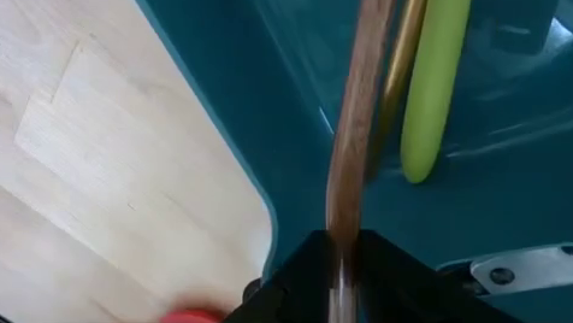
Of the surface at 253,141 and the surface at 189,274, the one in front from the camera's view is the surface at 253,141.
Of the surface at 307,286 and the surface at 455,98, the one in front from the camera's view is the surface at 307,286.
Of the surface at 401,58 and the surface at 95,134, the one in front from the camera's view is the surface at 401,58.
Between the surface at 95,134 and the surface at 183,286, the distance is 4.8 inches.
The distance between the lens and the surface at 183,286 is 10.8 inches.
